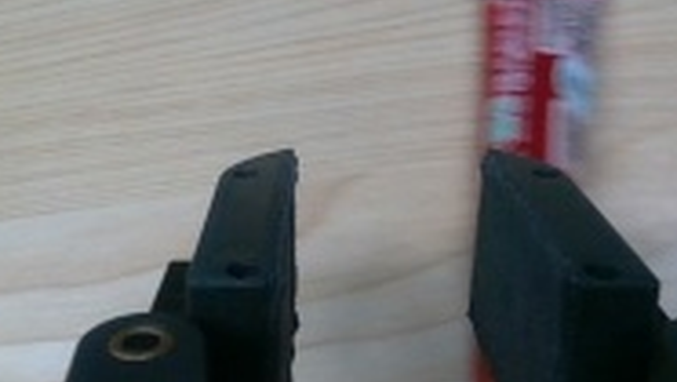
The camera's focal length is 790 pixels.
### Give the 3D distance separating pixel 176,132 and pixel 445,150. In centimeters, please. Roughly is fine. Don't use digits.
Six centimetres

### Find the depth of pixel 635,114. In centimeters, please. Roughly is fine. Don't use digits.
Sixteen centimetres

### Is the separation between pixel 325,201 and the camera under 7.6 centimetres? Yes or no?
No

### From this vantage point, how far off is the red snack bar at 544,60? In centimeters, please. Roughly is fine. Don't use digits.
Seventeen centimetres

